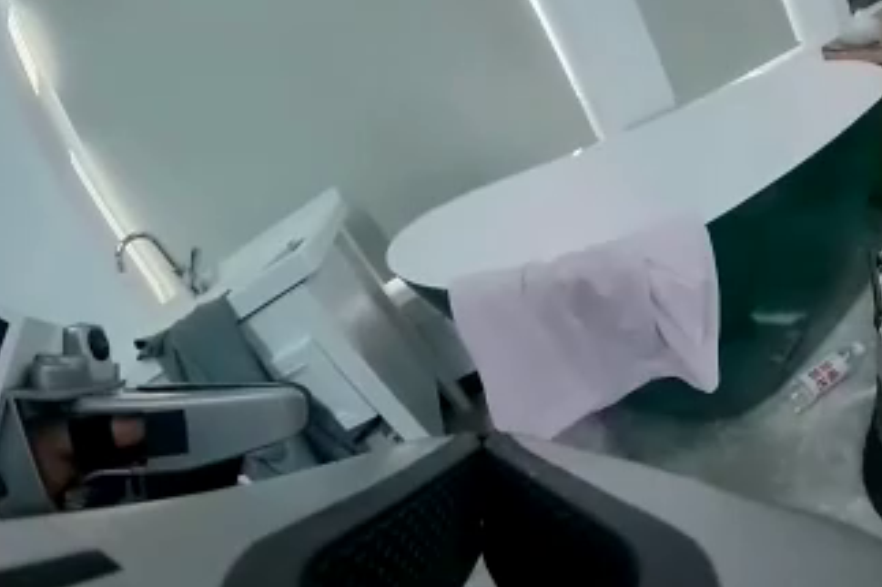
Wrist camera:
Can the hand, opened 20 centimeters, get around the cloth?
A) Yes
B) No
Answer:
B
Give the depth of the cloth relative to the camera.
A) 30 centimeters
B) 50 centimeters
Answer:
B
